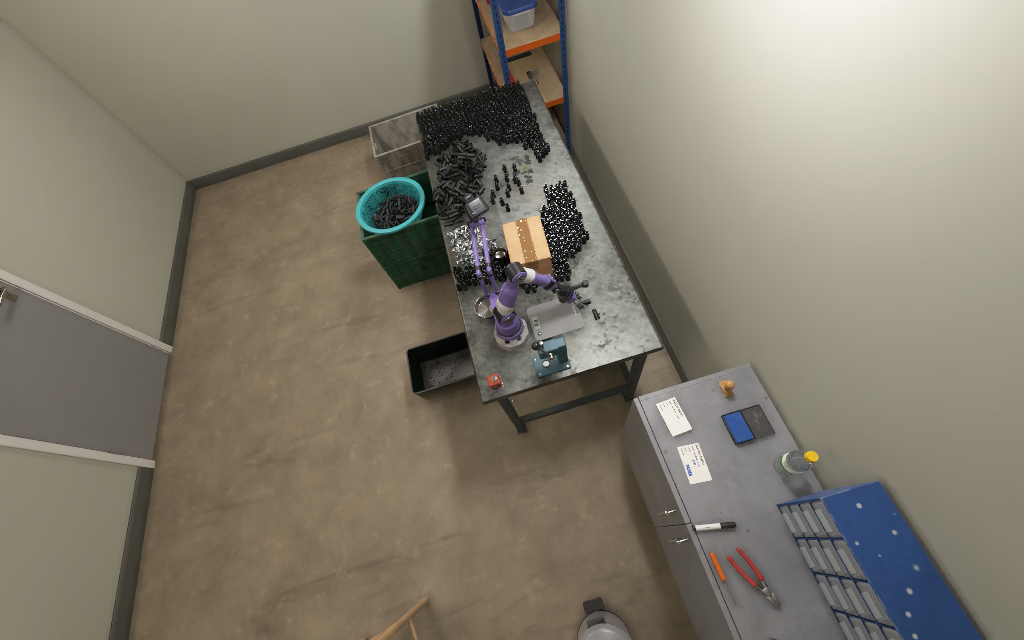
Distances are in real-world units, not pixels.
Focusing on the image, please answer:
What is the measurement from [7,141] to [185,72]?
1.170m

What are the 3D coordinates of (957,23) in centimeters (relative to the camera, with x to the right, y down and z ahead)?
(70.3, -46.8, 66.1)

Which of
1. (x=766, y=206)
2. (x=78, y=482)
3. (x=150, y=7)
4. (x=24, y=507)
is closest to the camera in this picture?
(x=766, y=206)

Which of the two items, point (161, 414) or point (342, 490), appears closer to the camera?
point (342, 490)

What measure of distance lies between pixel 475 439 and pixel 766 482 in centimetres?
150.6

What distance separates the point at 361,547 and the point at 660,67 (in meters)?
2.698

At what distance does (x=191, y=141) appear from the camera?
356.3cm

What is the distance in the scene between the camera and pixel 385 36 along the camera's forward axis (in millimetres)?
3266

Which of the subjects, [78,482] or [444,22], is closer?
[78,482]

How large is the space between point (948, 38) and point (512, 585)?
2.387 metres

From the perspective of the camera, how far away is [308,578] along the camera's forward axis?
7.423ft

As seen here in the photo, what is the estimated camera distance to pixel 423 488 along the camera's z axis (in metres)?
2.380

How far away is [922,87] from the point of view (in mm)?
738

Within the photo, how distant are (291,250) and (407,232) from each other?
1390 mm

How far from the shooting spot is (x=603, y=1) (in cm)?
191.8

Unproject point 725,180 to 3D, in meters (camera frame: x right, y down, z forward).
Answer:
(0.717, -0.469, 1.408)

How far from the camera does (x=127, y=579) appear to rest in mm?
2352

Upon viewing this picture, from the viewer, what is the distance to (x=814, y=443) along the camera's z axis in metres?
1.370

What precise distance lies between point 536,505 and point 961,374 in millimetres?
1837

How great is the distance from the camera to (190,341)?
3127 mm

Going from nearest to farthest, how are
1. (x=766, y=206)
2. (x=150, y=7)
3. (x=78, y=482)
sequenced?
(x=766, y=206)
(x=78, y=482)
(x=150, y=7)

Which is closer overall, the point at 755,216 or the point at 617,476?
the point at 755,216

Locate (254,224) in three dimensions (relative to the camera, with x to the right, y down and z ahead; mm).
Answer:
(-2207, -819, 3593)
